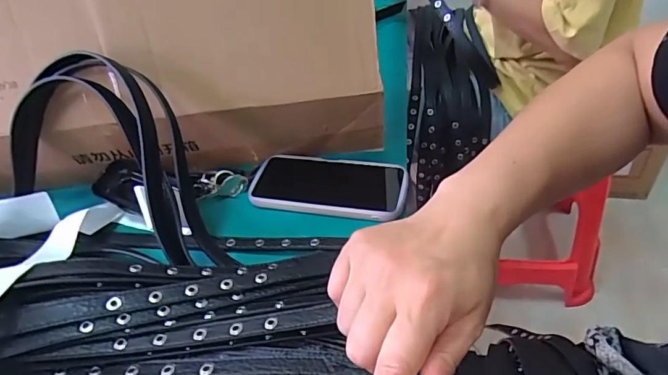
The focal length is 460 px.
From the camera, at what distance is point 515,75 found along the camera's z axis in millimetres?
835

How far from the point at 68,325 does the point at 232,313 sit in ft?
0.413

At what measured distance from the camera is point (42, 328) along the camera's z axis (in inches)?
13.93

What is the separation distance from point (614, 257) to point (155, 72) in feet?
3.910

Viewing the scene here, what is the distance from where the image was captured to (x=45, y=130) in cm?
49.7

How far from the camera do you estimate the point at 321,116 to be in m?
0.505

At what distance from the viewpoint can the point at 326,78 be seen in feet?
1.551

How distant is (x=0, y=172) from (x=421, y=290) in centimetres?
55.5

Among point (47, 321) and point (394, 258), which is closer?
point (394, 258)

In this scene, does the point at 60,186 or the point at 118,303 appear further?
the point at 60,186

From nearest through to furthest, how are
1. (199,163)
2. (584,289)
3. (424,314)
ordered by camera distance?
(424,314) → (199,163) → (584,289)

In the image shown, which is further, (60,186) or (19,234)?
(60,186)

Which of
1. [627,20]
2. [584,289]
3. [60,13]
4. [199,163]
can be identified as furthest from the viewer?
[584,289]

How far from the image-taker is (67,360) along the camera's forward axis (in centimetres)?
35.5

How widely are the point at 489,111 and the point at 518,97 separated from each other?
0.201 feet

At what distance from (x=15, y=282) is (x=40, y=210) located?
147 mm

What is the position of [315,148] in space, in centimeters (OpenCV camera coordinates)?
(-2.2, -4.7, 56.0)

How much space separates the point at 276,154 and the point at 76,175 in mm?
251

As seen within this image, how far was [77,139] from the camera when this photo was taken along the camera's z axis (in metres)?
0.506

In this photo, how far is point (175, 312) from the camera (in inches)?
14.62

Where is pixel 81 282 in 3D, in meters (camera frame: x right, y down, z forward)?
(-0.209, 0.079, 0.378)

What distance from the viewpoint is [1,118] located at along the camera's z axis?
1.599ft

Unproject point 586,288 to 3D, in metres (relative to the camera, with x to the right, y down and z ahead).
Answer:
(0.654, 0.263, 1.185)
